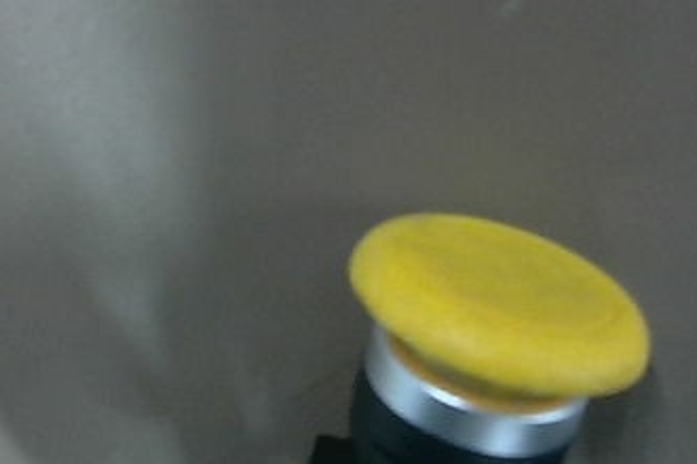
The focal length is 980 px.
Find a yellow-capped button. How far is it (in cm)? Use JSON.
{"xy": [505, 313], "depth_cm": 12.4}
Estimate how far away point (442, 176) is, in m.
0.143
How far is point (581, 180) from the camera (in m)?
0.144
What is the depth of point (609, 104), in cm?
14.1
